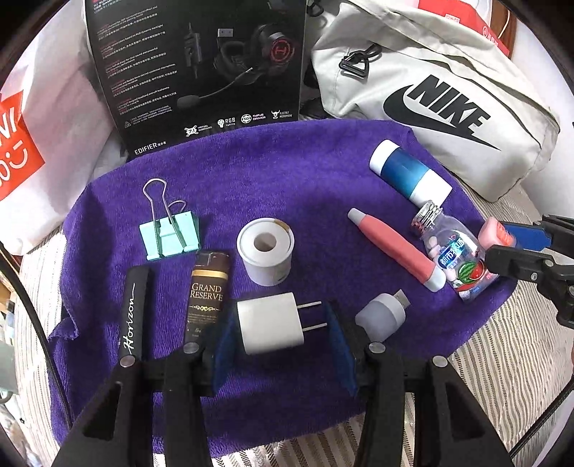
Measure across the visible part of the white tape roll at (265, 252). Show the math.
Real span: about 2.9 cm
Edges: (236, 248), (291, 255)
Span in pixels = sqrt((291 - 236)^2 + (255 - 248)^2) = 55 px
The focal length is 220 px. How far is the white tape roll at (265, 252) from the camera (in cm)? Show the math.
Depth = focal length * real span / span in pixels = 220 * 2.9 / 55 = 11.6 cm
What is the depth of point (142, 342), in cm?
10.3
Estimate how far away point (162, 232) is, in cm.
13.2
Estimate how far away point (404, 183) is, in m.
0.160
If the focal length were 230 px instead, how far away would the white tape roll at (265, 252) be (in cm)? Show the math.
Depth = focal length * real span / span in pixels = 230 * 2.9 / 55 = 12.1 cm
